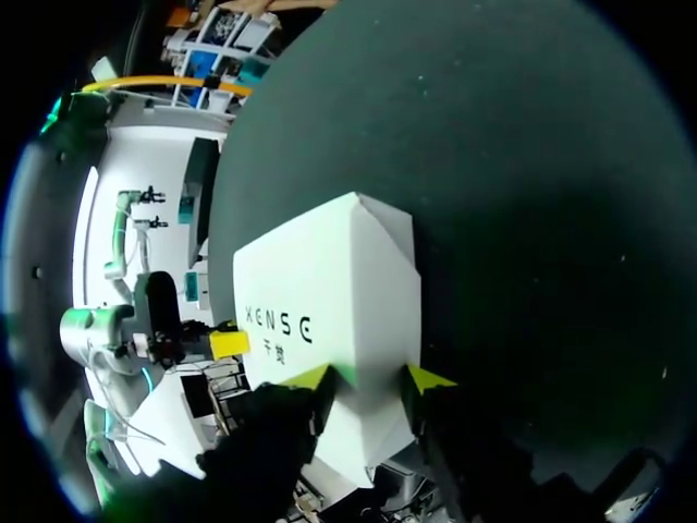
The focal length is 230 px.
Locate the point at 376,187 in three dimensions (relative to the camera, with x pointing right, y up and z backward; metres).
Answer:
(0.008, 0.059, -0.139)

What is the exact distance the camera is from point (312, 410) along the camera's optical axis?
79mm

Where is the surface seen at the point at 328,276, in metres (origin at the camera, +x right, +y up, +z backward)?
(-0.017, 0.001, -0.107)

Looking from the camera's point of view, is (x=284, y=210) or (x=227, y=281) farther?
(x=227, y=281)

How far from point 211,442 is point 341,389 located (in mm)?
3665

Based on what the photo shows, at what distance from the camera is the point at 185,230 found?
2.329m

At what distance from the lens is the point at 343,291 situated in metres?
0.100

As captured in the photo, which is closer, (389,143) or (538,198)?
(538,198)

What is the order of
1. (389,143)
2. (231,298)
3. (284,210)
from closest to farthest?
1. (389,143)
2. (284,210)
3. (231,298)

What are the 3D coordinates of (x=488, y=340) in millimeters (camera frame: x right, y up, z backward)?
(59, -29, -95)

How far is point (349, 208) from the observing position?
9.6cm

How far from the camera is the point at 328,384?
10.2 centimetres

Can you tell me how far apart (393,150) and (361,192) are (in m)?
0.037

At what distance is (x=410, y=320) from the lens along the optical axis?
11.5cm

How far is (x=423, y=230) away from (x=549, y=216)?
6.7cm

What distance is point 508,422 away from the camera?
0.083 metres

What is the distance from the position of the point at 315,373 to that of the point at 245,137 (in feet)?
1.663

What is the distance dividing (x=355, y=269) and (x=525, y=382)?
0.097 metres

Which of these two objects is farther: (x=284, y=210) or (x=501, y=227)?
(x=284, y=210)

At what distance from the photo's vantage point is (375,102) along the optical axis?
13.5cm

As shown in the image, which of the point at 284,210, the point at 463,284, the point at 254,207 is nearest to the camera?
the point at 463,284

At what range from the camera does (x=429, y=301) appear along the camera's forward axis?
4.60 inches
